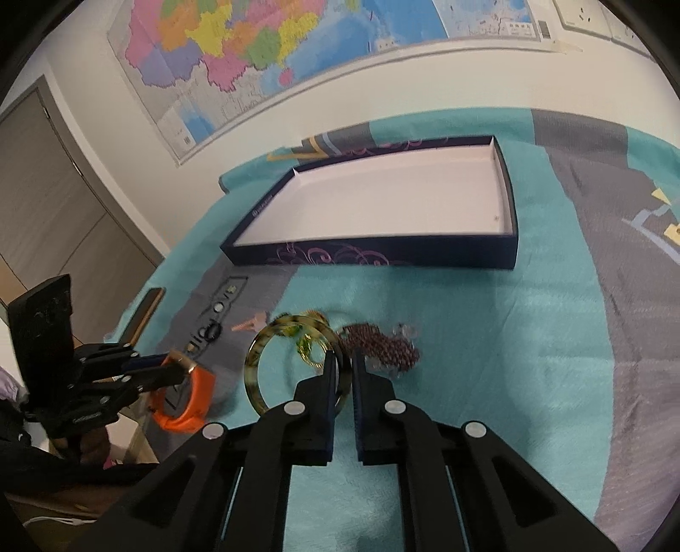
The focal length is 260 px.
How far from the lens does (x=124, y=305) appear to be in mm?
1047

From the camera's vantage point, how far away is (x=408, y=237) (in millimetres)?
167

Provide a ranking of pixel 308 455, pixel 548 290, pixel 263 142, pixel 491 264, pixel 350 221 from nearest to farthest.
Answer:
pixel 308 455, pixel 548 290, pixel 491 264, pixel 350 221, pixel 263 142

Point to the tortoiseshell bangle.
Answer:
(272, 370)

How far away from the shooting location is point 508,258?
0.143 meters

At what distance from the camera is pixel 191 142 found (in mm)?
540

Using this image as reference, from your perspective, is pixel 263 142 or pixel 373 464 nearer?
pixel 373 464

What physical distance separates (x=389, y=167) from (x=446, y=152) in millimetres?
77

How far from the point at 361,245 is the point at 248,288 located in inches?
5.21

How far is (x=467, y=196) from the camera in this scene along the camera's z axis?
0.215 metres

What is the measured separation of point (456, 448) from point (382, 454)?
0.076 ft

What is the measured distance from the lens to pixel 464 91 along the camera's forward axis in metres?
0.254

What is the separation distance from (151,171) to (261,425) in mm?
1071

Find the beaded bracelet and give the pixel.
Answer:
(383, 346)

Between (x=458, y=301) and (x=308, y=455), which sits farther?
(x=458, y=301)

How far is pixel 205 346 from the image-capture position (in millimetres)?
228

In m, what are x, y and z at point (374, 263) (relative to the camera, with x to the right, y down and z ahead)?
(0.026, -0.024, 0.203)

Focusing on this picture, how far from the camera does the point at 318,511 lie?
0.342 feet

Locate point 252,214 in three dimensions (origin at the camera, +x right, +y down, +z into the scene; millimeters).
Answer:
(-117, -105, 318)
